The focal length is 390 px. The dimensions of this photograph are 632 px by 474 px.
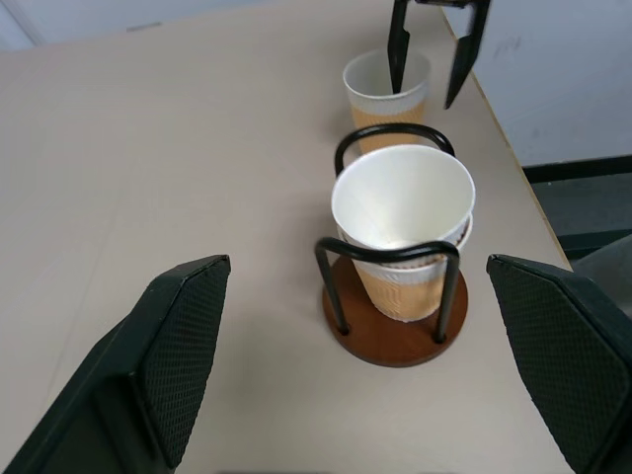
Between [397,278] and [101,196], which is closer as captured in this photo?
[397,278]

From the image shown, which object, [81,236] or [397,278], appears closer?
[397,278]

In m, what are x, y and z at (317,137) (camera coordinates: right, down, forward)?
(0.002, -0.103, 0.398)

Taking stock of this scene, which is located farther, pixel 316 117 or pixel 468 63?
pixel 316 117

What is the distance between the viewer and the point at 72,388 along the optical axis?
0.057 m

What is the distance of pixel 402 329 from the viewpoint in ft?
0.868

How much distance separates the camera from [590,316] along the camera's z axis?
0.066m

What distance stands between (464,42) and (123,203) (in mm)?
342

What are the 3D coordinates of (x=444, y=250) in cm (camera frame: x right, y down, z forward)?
(5.9, 0.6, 17.9)

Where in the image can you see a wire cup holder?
[367, 339]

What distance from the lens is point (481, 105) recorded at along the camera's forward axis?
0.385 m

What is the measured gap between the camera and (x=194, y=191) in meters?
0.387

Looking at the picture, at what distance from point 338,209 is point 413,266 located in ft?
0.167

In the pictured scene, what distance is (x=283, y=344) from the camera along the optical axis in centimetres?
28.0

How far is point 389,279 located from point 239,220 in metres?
0.185

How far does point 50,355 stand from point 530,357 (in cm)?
35.1

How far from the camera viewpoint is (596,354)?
0.209 ft

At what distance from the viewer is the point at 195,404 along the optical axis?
78 mm
